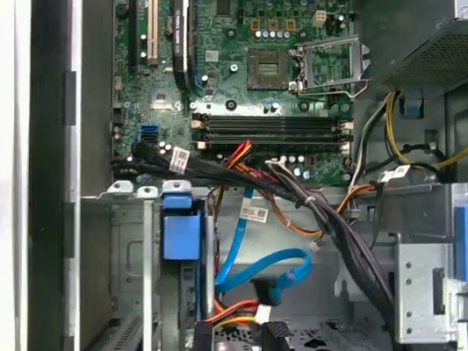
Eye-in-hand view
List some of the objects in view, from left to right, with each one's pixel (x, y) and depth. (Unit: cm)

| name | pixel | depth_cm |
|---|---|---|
| blue plastic latch | [177, 201] | 20.8 |
| blue plastic latch | [181, 234] | 21.3 |
| black RAM slot | [214, 139] | 34.4 |
| blue plastic latch | [411, 103] | 37.1 |

